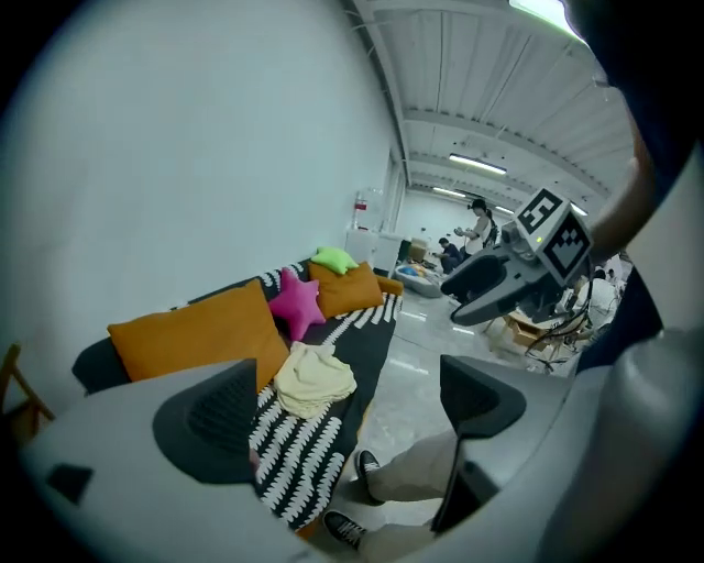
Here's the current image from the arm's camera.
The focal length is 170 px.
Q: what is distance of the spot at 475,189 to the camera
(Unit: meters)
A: 3.68
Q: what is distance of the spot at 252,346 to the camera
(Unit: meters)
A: 0.51
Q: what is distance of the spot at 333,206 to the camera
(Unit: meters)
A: 1.30
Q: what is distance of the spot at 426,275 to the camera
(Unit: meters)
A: 2.71
